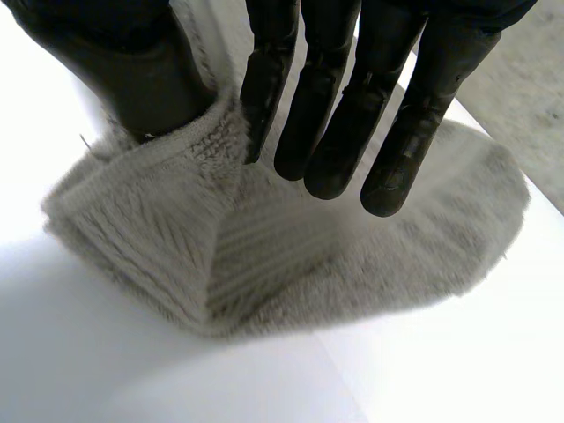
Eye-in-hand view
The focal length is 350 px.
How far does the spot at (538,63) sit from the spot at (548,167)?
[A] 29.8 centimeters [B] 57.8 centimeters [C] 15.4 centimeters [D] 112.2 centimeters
[C]
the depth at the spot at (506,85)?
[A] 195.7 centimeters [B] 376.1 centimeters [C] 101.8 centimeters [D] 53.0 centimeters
[D]
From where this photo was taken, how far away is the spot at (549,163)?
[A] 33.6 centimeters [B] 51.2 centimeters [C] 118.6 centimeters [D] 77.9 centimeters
[B]
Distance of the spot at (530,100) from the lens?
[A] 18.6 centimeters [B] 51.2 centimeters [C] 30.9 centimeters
[B]
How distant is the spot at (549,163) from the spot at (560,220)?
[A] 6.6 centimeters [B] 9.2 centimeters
[B]
